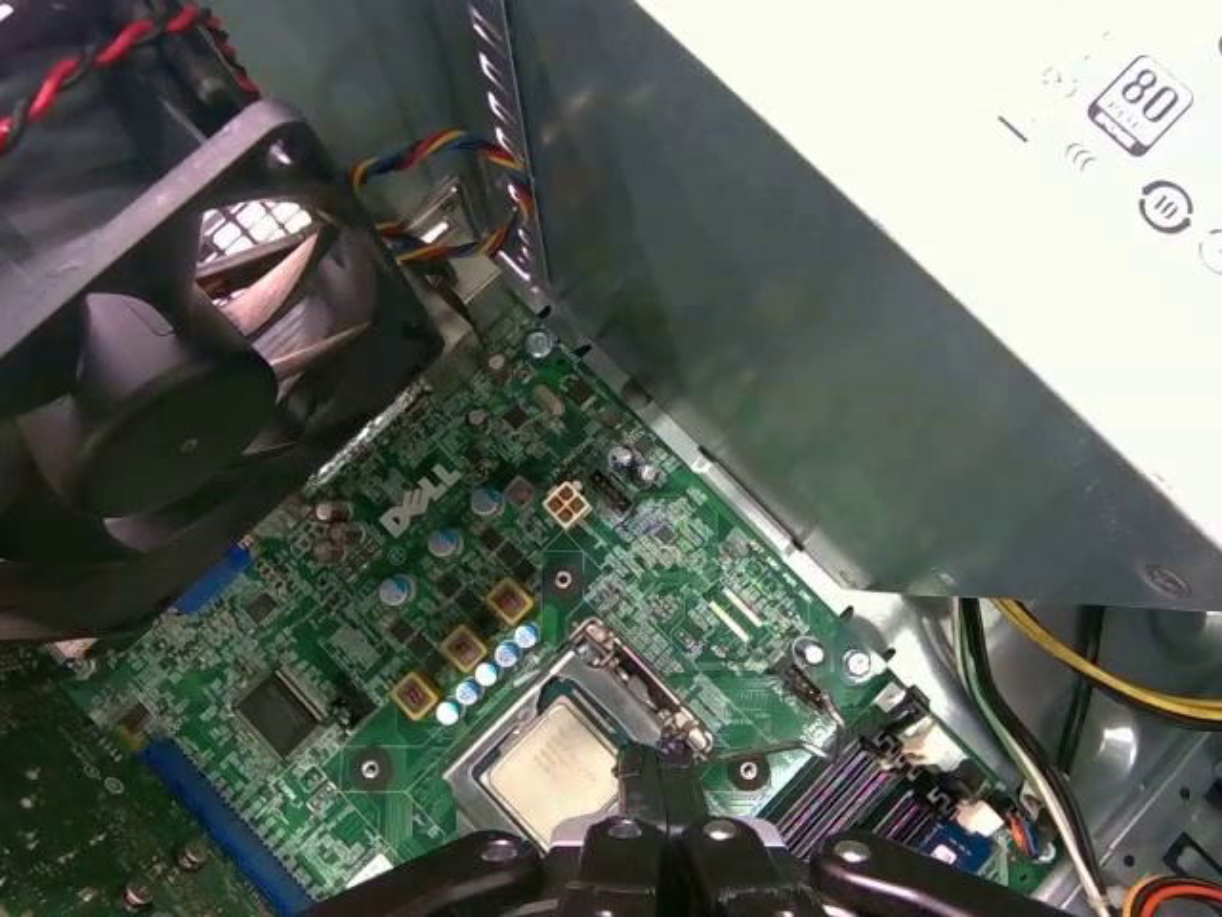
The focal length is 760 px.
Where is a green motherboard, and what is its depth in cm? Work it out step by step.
Location: (516, 591)
Opposite edges: (279, 862), (719, 496)
Size in pixels = sqrt((719 - 279)^2 + (862 - 496)^2) = 572 px
Actual size ≈ 16.2 cm
Depth = focal length * actual size / size in pixels = 760 * 16.2 / 572 = 21.5 cm
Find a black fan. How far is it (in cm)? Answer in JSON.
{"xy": [176, 392], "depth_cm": 11.4}
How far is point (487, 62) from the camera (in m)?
0.137
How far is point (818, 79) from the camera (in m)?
0.090
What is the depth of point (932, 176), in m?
0.088
